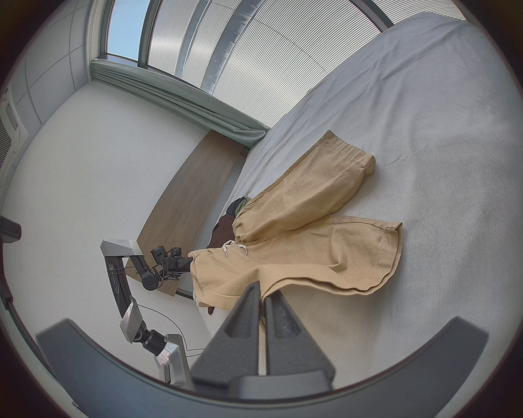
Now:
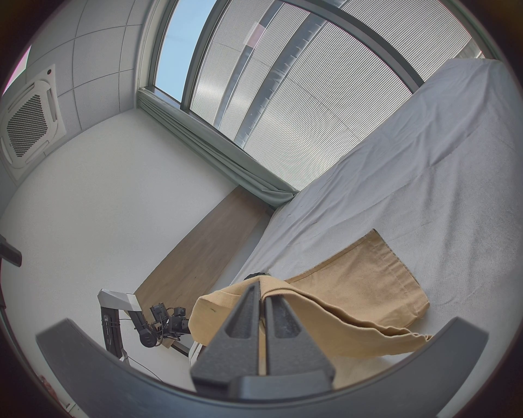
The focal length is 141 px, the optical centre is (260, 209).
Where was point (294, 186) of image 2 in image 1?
[266, 124]
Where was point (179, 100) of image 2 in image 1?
[135, 59]
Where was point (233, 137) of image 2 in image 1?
[198, 85]
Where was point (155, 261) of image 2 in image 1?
[143, 217]
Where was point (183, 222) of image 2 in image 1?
[161, 175]
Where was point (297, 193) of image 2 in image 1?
[269, 129]
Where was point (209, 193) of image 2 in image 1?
[181, 142]
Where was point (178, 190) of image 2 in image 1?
[150, 145]
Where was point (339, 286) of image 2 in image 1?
[303, 176]
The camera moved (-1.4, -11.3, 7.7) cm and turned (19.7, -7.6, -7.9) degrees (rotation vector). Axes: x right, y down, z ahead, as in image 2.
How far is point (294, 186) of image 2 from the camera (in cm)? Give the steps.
Match in image 1: (266, 124)
Lens distortion: too large to triangulate
Estimated depth ≈ 132.6 cm
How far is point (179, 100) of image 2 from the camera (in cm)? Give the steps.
Match in image 1: (135, 59)
Lens distortion: too large to triangulate
Estimated depth ≈ 132.2 cm
